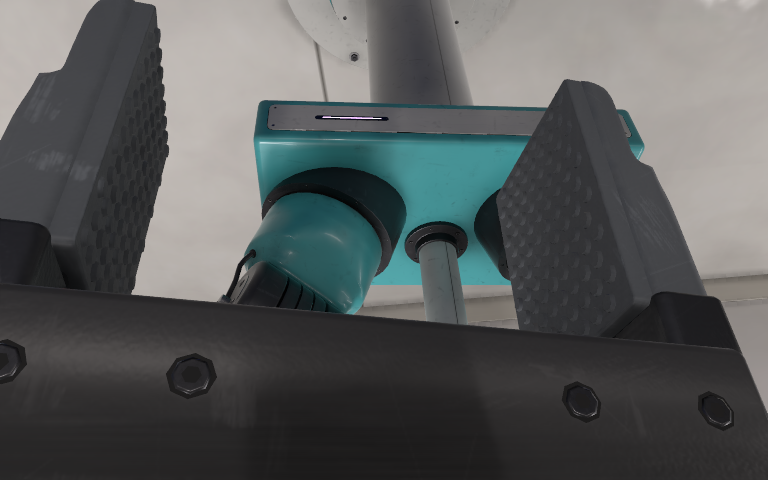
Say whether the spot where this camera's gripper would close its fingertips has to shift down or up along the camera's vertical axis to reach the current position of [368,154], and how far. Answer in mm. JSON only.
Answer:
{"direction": "up", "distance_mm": 77}

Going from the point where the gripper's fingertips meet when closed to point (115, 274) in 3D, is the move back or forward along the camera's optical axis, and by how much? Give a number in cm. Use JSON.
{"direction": "back", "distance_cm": 2.9}

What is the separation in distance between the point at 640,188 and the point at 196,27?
1551 millimetres

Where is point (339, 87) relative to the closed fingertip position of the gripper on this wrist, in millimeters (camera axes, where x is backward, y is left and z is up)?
(-1503, 113, 383)

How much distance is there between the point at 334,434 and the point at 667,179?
2.11 metres

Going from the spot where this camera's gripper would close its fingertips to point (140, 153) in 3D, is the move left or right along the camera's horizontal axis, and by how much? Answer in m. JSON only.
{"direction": "left", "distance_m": 0.037}

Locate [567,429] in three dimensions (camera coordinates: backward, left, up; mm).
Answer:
(-67, -20, -21)

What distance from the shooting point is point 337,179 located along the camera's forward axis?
732 millimetres

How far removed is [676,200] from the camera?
6.657 ft

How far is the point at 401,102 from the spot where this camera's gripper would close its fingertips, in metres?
0.80

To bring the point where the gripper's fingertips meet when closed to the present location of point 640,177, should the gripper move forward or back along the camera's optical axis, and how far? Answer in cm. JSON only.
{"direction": "back", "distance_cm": 2.2}

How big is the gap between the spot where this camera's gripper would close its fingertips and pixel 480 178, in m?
0.66

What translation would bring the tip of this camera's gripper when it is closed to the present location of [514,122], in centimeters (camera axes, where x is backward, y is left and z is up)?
(-62.7, -16.8, 12.0)

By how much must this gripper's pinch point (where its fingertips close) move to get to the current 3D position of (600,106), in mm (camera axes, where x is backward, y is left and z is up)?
(12, -48, 0)

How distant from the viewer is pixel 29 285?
0.210 ft

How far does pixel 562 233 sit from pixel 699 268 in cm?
250.0

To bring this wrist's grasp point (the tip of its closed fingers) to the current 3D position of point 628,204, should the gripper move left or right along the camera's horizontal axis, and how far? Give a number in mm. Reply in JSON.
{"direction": "right", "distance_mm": 47}

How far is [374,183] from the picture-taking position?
2.466 ft

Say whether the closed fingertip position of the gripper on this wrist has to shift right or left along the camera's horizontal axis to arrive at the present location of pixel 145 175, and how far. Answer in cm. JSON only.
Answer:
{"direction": "left", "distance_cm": 3.7}

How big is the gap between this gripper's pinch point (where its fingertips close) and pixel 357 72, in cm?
152.9
